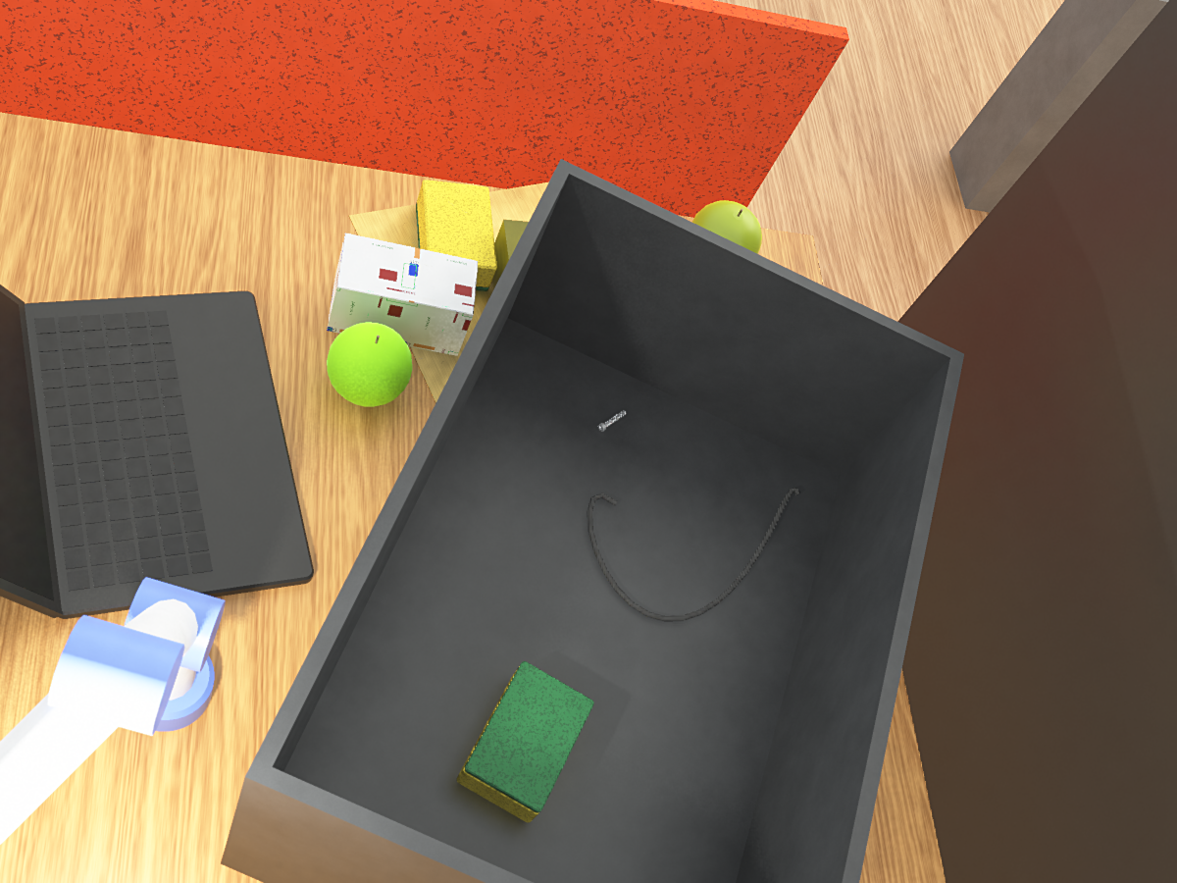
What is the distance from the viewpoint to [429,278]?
1.23 metres

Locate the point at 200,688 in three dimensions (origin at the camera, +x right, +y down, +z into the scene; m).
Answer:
(-0.298, 0.189, 1.004)

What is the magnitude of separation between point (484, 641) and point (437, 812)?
6.06 inches

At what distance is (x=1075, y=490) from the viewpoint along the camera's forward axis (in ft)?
4.37

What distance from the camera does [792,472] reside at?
132.4 centimetres

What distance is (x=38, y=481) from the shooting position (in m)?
1.06

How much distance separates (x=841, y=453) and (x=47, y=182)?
31.95 inches

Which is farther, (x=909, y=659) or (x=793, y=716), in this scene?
(x=909, y=659)

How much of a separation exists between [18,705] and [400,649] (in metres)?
0.30

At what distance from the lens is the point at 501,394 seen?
126.5cm

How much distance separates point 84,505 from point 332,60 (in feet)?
2.08

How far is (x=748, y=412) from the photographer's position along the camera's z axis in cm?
131.0

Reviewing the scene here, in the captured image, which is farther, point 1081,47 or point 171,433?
point 1081,47

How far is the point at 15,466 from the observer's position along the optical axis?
3.400ft

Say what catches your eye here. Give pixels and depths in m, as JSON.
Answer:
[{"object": "sponge", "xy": [458, 225], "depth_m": 1.310}, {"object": "laptop", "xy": [141, 452], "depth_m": 1.112}]

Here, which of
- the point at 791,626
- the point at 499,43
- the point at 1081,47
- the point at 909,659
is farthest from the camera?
the point at 1081,47

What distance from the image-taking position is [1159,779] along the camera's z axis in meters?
1.18

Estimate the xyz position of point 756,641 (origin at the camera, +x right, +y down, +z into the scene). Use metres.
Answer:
(0.156, 0.185, 1.210)
